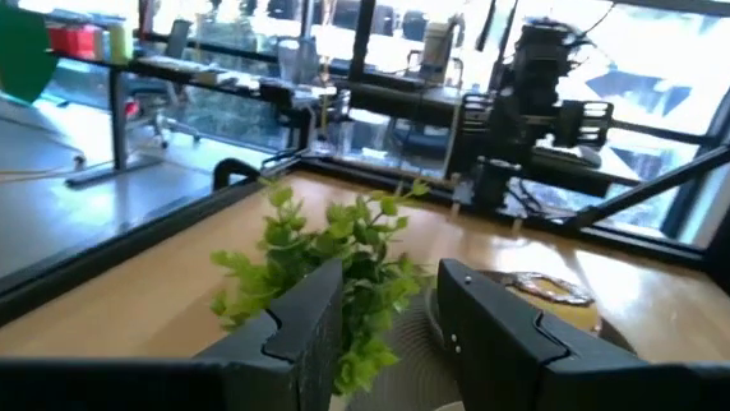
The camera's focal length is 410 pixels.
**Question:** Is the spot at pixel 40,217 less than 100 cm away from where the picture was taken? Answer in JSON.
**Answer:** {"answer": false}

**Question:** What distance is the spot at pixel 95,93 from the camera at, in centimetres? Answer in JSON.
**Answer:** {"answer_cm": 386}

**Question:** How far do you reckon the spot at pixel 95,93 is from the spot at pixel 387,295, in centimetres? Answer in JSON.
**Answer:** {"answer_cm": 461}

